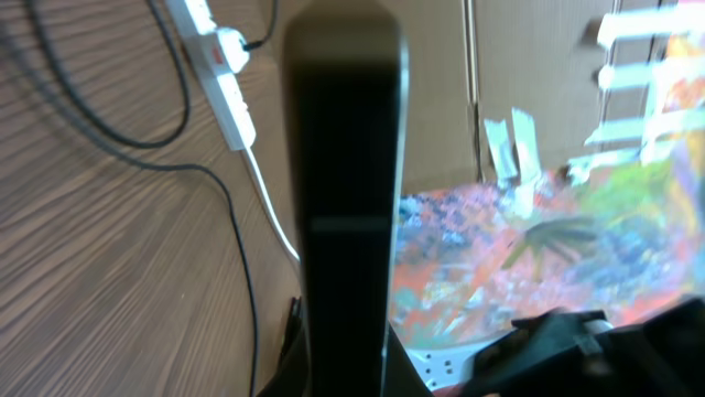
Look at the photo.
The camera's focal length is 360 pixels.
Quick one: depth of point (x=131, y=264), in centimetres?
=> 28.2 centimetres
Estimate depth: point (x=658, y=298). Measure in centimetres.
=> 121.9 centimetres
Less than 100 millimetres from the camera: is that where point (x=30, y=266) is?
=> No
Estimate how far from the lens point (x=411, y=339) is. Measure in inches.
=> 51.2 inches
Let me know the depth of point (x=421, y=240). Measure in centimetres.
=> 109.7 centimetres
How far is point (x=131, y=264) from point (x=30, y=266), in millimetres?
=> 78 millimetres
